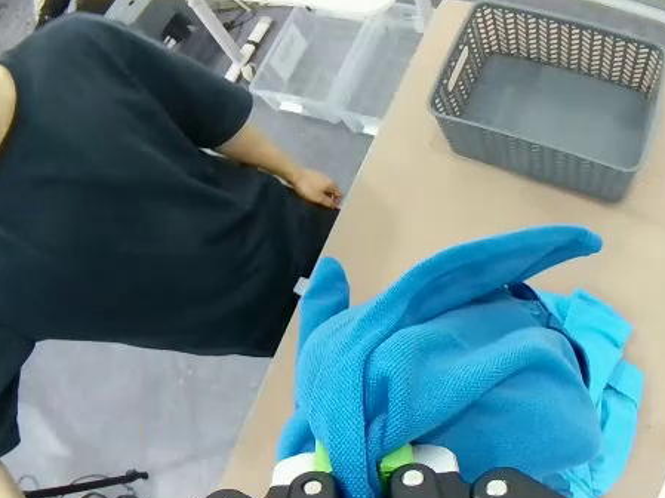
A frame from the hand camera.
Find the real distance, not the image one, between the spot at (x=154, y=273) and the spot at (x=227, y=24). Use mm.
Close to 2008 mm.

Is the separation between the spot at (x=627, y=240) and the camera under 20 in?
No.

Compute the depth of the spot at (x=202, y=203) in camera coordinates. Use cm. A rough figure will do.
About 75 cm from the camera.

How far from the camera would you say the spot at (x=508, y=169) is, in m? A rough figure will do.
0.78 m or so.

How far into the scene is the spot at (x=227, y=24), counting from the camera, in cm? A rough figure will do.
I'd say 238 cm.

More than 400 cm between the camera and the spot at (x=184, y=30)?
No.

